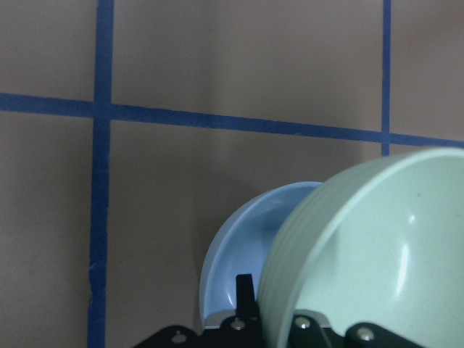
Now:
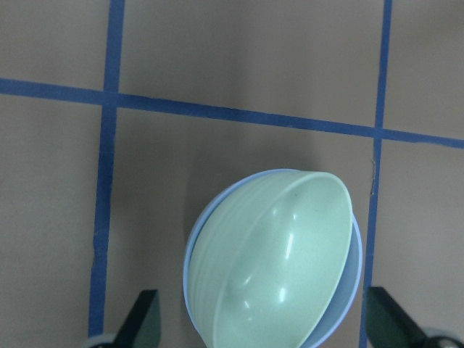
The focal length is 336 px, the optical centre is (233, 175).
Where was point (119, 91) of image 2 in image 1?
[112, 102]
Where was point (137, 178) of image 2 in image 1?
[136, 200]
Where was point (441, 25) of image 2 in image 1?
[438, 25]
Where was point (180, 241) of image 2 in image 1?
[187, 267]
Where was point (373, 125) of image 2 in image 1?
[379, 130]
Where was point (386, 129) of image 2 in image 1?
[392, 133]
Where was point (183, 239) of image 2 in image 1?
[191, 265]
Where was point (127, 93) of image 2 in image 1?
[121, 103]
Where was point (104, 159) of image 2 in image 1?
[98, 179]
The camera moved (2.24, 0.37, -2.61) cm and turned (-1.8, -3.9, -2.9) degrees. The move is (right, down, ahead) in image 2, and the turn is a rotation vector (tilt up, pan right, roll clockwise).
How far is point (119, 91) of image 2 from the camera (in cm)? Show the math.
Same point in image 1: (112, 102)
Lens distortion: small
Corrected for the turn = (112, 102) rotated by (1.8, 3.9, 2.9) degrees = (140, 87)
Parallax in x = 140 - 119 = 21 px
Pixels from centre = 140 - 233 = -93 px
Depth = (focal length × move right - pixels from centre × move ahead) / parallax = (336 × 2.24 - (-93) × (-2.61)) / 21 = (752.64 - 242.73) / 21 = 509.91 / 21 = 24.3 cm
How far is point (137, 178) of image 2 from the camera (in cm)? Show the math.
Same point in image 1: (136, 200)
Lens distortion: small
Corrected for the turn = (136, 200) rotated by (1.8, 3.9, 2.9) degrees = (160, 185)
Parallax in x = 160 - 137 = 23 px
Pixels from centre = 160 - 233 = -73 px
Depth = (focal length × move right - pixels from centre × move ahead) / parallax = (336 × 2.24 - (-73) × (-2.61)) / 23 = (752.64 - 190.53) / 23 = 562.11 / 23 = 24.4 cm
